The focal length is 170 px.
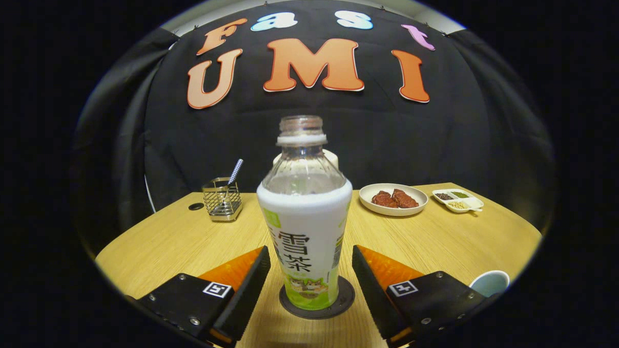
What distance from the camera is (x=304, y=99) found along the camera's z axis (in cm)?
50.1

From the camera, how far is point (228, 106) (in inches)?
20.06

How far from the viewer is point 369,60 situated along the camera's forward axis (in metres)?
0.465

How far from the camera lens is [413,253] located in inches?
8.42

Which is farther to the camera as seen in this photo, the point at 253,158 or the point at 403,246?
the point at 253,158

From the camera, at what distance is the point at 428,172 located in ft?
1.880

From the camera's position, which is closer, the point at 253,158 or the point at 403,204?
the point at 403,204

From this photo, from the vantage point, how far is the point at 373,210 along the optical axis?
13.94 inches

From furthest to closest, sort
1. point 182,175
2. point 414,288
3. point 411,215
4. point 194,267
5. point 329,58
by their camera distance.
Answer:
point 182,175 > point 329,58 > point 411,215 > point 194,267 > point 414,288

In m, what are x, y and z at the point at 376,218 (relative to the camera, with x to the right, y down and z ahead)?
(0.145, 0.110, 0.331)

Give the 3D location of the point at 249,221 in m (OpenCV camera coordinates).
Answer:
(-0.134, 0.119, 0.341)

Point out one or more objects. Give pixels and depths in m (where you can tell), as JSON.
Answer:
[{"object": "dark coaster", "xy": [317, 313]}, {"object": "cup", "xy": [489, 283]}, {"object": "counter", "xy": [441, 241], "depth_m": 0.220}, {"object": "uncapped bottle", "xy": [305, 215], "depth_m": 0.082}]

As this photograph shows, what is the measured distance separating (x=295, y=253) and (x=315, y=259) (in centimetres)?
1.5

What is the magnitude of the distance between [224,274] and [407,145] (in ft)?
2.154

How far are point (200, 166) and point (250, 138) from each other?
0.875 ft

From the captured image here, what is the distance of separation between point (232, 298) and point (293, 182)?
90 mm

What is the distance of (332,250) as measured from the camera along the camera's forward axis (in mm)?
99

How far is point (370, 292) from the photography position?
0.083 metres
